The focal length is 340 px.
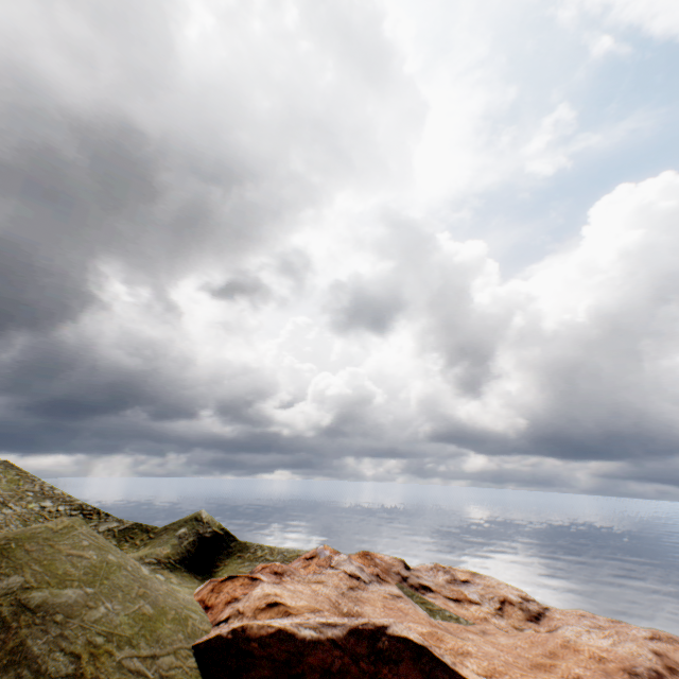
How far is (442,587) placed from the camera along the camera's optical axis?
34.8 m

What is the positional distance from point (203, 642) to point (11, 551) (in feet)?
32.0

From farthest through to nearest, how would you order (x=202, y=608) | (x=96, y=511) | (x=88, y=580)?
1. (x=96, y=511)
2. (x=202, y=608)
3. (x=88, y=580)

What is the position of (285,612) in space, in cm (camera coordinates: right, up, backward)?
(-292, -1491, -1853)

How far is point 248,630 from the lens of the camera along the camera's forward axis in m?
16.6

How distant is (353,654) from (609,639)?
28452mm

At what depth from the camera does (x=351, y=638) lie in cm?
1686

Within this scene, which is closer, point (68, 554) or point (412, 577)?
point (68, 554)

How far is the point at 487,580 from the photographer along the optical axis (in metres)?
39.2

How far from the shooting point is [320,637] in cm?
1688

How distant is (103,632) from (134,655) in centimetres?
157

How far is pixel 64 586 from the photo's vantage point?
1496cm

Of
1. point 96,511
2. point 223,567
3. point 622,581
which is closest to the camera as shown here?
point 223,567

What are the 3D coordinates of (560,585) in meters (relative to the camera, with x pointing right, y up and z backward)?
(49.23, -54.66, -75.56)

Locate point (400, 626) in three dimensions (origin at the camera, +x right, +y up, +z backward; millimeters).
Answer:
(3116, -14661, -17344)

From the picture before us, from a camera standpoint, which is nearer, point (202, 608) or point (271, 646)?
point (271, 646)

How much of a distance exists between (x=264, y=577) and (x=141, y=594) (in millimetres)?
8464

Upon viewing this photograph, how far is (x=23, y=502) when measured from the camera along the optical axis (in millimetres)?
37781

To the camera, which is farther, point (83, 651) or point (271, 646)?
point (271, 646)

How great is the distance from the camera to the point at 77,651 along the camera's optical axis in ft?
42.1

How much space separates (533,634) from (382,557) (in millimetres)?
13419

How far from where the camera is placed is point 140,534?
37062 mm

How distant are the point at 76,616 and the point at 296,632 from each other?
31.7 ft
